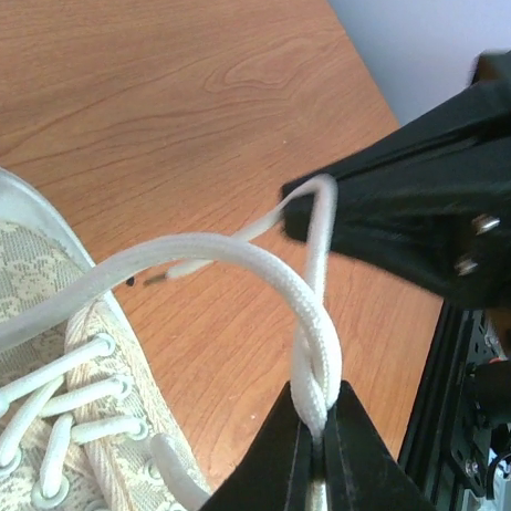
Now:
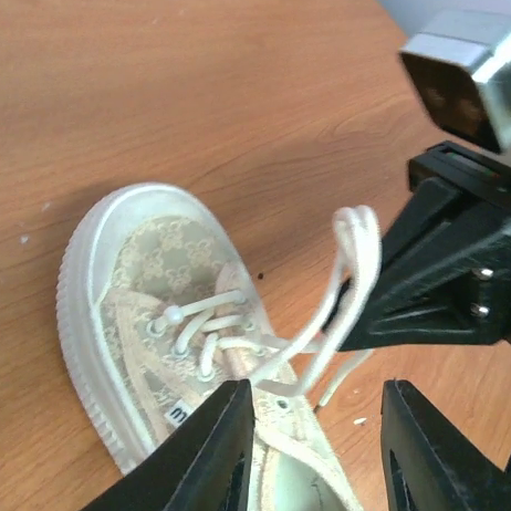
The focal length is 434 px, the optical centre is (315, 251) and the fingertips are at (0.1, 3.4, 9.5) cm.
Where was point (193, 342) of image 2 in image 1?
[27, 440]
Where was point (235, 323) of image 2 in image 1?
[101, 393]
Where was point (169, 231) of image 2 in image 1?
out of view
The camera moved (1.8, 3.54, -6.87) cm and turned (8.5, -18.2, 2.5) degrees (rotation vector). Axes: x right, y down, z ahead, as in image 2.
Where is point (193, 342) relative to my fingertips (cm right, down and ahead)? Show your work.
In image 1: (27, 440)
Lens distortion: small
With the camera's turn undone = (27, 440) rotated by (-8.5, 18.2, -2.5) degrees = (191, 498)
Parallax in y = 498 - 342 = 156 px
Pixels from centre = 498 - 251 = 247 px
Depth = (focal length * move down - pixels from centre * move ahead) / parallax = (434 * 3.54 - 247 * (-6.87)) / 156 = (1536.36 - (-1696.89)) / 156 = 3233.25 / 156 = 20.7 cm
Right of the camera = (x - centre x) * depth / focal length = (193 - 315) * 20.7 / 434 = -5.8 cm
Down from the camera = (y - centre y) * depth / focal length = (342 - 251) * 20.7 / 434 = 4.3 cm
From the fingertips = (right, down, depth) - fingertips = (-5.8, 4.3, 20.7) - (0.1, 3.4, 9.5) = (-5.9, 0.9, 11.2) cm
Would the fingertips close on that exact spot? no
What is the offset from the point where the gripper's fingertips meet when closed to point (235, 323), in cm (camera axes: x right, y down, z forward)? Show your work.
In image 1: (101, 393)
Lens distortion: small
With the camera's turn undone = (101, 393) rotated by (-8.5, 18.2, -2.5) degrees = (254, 457)
Parallax in y = 457 - 323 = 134 px
Pixels from centre = 457 - 251 = 206 px
Depth = (focal length * move down - pixels from centre * move ahead) / parallax = (434 * 3.54 - 206 * (-6.87)) / 134 = (1536.36 - (-1415.22)) / 134 = 2951.58 / 134 = 22.0 cm
Right of the camera = (x - centre x) * depth / focal length = (235 - 315) * 22.0 / 434 = -4.1 cm
Down from the camera = (y - centre y) * depth / focal length = (323 - 251) * 22.0 / 434 = 3.6 cm
From the fingertips = (right, down, depth) - fingertips = (-4.1, 3.6, 22.0) - (0.1, 3.4, 9.5) = (-4.2, 0.2, 12.5) cm
Would the fingertips close on that exact spot? no
